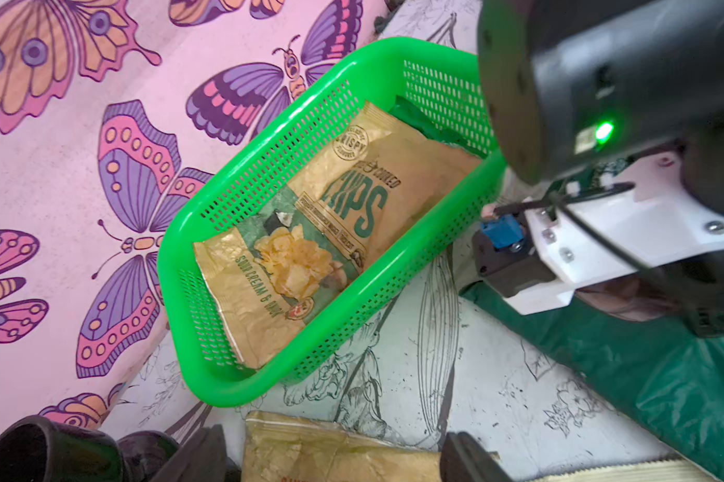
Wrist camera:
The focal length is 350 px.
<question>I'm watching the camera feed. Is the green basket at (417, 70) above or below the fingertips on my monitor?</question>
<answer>Above.</answer>
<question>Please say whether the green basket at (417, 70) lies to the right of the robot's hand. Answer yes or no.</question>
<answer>Yes.</answer>
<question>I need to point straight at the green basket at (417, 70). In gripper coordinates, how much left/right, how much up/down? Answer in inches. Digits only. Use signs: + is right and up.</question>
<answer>3.5, 3.2</answer>
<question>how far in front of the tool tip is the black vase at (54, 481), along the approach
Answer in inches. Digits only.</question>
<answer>2.2</answer>
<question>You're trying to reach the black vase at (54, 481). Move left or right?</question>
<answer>left</answer>
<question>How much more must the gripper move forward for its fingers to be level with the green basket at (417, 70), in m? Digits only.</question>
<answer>0.353</answer>
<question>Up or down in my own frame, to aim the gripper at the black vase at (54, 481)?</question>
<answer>down</answer>
